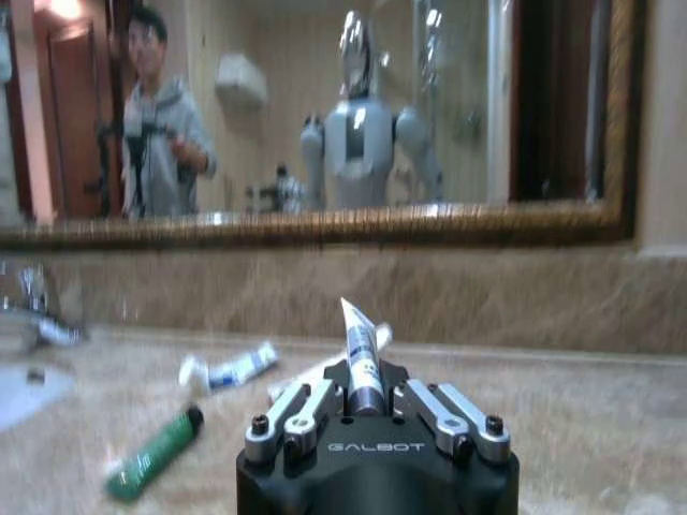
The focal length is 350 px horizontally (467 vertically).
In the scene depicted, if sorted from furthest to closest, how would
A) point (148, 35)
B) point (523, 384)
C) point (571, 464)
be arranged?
point (148, 35)
point (523, 384)
point (571, 464)

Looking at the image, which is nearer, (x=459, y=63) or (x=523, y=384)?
(x=523, y=384)

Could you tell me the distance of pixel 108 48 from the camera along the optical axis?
2.021 metres

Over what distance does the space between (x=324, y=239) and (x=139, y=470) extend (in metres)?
0.375

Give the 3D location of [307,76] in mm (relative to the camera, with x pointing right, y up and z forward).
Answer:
(-324, 1174, 2910)

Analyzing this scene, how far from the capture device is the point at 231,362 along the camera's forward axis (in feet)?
1.919

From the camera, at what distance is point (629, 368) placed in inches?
19.50

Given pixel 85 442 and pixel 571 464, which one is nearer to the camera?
pixel 571 464

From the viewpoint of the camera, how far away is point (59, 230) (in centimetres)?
74.4

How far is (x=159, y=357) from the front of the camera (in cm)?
60.3

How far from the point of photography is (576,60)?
120.7 centimetres

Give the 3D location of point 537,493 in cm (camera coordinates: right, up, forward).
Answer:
(16.4, -14.7, 29.8)

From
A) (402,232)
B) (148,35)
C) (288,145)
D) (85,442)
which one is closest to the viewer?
(85,442)

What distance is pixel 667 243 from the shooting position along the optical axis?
506 millimetres

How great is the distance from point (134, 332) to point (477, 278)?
68.2 centimetres

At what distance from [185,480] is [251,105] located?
2.803m

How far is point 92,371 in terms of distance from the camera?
1.854ft

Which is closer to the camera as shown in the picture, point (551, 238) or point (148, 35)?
point (551, 238)

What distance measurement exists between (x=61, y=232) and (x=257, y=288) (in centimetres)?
45.6

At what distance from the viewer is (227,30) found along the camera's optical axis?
2.499m

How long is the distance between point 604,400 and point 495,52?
1.928 meters

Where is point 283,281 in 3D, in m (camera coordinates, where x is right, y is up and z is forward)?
(-0.115, -0.023, 0.643)

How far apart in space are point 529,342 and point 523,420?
0.182 metres
